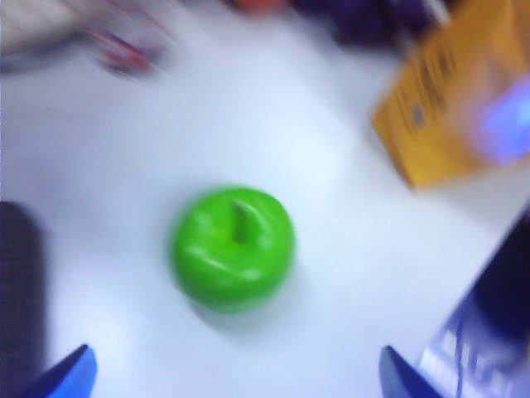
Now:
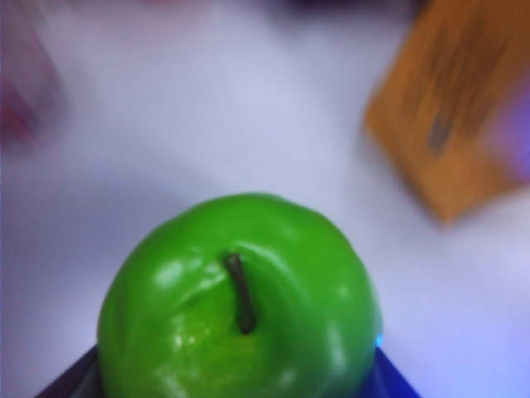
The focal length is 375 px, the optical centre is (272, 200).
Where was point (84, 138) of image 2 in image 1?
[166, 67]
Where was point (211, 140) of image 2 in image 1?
[257, 90]
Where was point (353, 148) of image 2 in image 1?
[360, 119]
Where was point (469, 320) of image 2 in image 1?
[422, 248]
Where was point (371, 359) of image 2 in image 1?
on the gripper
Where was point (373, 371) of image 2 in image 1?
on the gripper
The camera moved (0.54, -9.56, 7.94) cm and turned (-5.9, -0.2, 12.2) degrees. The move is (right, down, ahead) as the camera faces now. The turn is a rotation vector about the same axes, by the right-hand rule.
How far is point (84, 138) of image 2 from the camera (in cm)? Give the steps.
In image 1: (166, 67)
Lens distortion: small
Without the rotation = (166, 67) rotated by (5.9, 0.2, -12.2) degrees = (132, 49)
Shift in y = 49 - 138 = -89 px
Pixels from centre = 49 - 200 = -151 px
Depth = (focal length * move down - pixels from centre * move ahead) / shift = (375 * (-9.56) - (-151) * 7.94) / (-89) = (-3585 - (-1198.94)) / (-89) = -2386.06 / (-89) = 26.8 cm
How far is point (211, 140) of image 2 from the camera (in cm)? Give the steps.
In image 1: (257, 90)
Lens distortion: small
Without the rotation = (257, 90) rotated by (5.9, 0.2, -12.2) degrees = (230, 53)
Shift in y = 53 - 140 = -87 px
Pixels from centre = 53 - 200 = -147 px
Depth = (focal length * move down - pixels from centre * move ahead) / shift = (375 * (-9.56) - (-147) * 7.94) / (-87) = (-3585 - (-1167.18)) / (-87) = -2417.82 / (-87) = 27.8 cm
